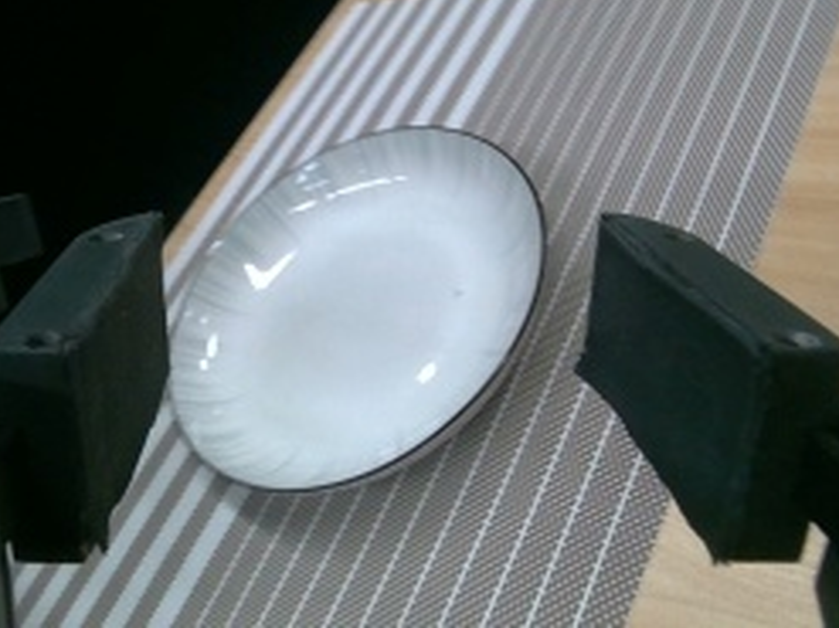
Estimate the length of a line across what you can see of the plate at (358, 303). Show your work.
True size ≈ 17.6 cm
Opposite edges: (208, 462), (510, 160)
Size in the image = √((510 - 208)² + (462 - 160)²) = 427 px
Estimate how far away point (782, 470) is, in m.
0.069
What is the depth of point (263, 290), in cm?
37.9
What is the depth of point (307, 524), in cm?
28.6
